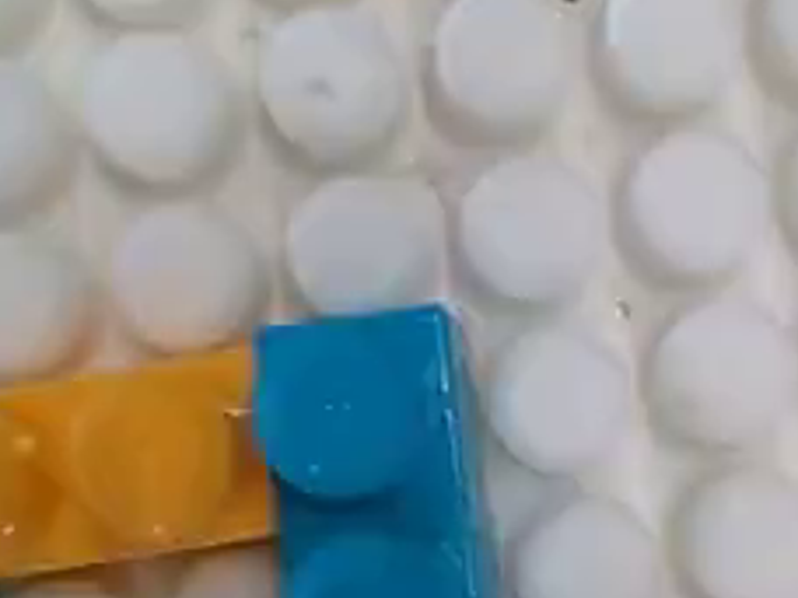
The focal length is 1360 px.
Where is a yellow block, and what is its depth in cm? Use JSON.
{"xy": [71, 477], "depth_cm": 19.7}
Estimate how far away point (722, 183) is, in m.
0.249
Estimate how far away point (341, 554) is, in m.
0.195
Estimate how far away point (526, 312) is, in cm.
24.9
